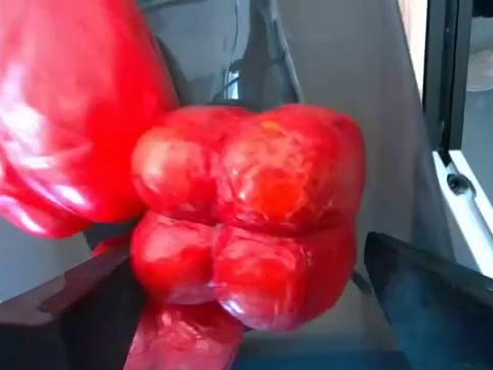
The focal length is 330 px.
<question>Is moving up or moving down in the wrist cam view what aims the gripper at the bright red pepper at (37,82)?
Options: down | up</question>
<answer>up</answer>
<question>By how much, and which way, is the bright red pepper at (37,82) off to the side of the gripper?
Options: left by 60 mm | right by 60 mm</question>
<answer>left by 60 mm</answer>
<question>Depth to the bright red pepper at (37,82), please.
Options: 39 mm | 84 mm</question>
<answer>84 mm</answer>
